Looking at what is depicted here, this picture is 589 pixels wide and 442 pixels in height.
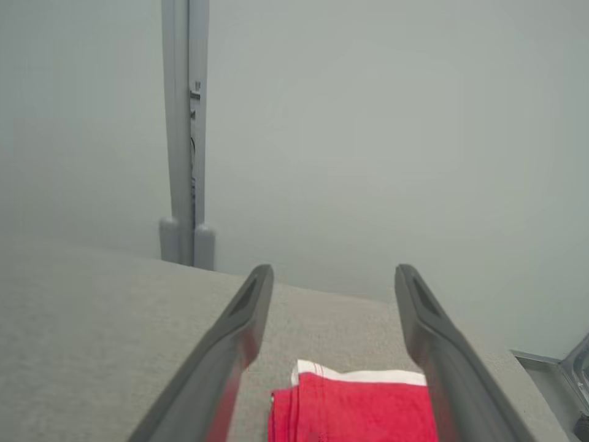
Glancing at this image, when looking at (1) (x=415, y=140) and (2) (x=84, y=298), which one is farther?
(1) (x=415, y=140)

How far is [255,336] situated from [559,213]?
69.8cm

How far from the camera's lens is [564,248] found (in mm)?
569

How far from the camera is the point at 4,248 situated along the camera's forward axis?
0.301 metres

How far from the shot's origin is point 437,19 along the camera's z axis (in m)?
0.430

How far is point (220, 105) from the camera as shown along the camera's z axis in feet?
1.741

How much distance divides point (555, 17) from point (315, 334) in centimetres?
54.8

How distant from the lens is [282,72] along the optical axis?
49.4 cm

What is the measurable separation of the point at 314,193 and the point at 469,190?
29.1 centimetres

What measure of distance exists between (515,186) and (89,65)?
2.476ft

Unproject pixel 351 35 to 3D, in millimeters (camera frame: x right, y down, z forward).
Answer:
(85, -272, 457)

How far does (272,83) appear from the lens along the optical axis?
1.651 feet

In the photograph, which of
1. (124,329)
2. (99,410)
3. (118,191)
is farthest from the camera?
(118,191)

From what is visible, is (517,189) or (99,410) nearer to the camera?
(99,410)

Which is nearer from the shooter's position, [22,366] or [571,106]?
[22,366]

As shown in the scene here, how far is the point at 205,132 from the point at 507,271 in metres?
0.675

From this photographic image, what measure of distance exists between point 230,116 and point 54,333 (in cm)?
40.8

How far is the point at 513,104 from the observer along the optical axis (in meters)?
0.463

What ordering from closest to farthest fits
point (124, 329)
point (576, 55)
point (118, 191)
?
point (124, 329), point (576, 55), point (118, 191)

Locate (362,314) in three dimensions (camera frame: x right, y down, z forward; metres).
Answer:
(0.071, 0.099, 0.307)

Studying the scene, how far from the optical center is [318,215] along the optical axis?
605mm

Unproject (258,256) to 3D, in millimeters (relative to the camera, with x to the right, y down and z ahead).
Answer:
(-78, 80, 673)

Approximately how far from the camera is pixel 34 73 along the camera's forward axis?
0.541 m
